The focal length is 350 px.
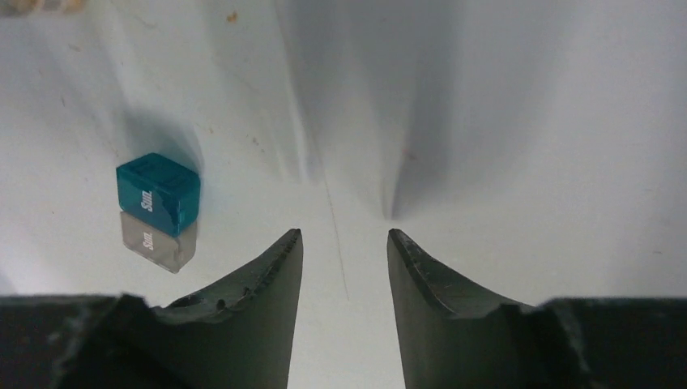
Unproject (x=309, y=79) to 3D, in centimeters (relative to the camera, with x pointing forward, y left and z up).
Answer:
(14.0, 1.5, 4.7)

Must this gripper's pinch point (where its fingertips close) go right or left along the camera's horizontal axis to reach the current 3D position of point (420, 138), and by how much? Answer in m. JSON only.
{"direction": "right", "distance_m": 0.029}

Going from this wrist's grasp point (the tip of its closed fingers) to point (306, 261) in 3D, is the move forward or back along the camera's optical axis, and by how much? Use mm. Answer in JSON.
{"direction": "forward", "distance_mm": 36}

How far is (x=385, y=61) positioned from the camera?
0.13 metres

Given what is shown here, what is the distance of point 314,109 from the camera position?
0.475 ft

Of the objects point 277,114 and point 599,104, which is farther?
point 277,114

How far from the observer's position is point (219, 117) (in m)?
0.16

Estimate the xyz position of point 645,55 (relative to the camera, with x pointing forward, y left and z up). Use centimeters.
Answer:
(10.1, -8.7, 4.1)

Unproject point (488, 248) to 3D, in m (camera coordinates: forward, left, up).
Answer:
(0.146, -0.060, -0.022)

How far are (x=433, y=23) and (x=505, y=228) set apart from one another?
0.08 meters

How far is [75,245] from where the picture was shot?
0.27 meters

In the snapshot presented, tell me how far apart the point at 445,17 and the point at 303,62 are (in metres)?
0.06

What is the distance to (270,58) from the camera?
0.465 feet

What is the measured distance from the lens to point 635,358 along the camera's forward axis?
0.03 m

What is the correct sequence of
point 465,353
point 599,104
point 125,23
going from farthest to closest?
1. point 125,23
2. point 599,104
3. point 465,353

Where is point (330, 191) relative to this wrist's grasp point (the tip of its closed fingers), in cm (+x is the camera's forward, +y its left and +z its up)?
(1.1, 0.7, 1.9)

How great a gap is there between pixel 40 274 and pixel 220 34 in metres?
0.31

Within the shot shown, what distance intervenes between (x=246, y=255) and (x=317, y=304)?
0.05 m

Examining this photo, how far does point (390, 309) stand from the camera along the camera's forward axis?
18.1 centimetres

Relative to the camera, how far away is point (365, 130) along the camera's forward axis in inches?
5.56

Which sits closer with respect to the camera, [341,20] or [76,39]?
[341,20]

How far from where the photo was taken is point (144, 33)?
0.16 metres

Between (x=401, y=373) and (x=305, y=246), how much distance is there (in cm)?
9.4

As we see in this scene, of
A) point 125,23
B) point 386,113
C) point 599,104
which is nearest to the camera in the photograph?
point 599,104

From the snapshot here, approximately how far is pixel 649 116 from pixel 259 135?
0.14 metres

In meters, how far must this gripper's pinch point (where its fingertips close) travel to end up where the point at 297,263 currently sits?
0.03

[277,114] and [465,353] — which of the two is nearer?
[465,353]
